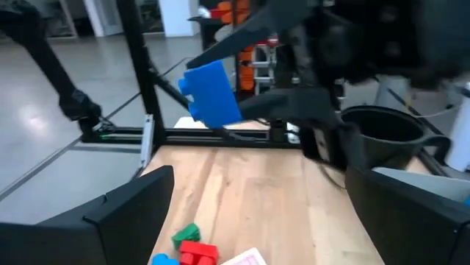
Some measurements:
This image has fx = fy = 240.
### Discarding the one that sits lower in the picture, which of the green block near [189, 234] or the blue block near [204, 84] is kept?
the blue block

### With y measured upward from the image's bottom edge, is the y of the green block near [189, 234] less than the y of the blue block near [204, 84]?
yes

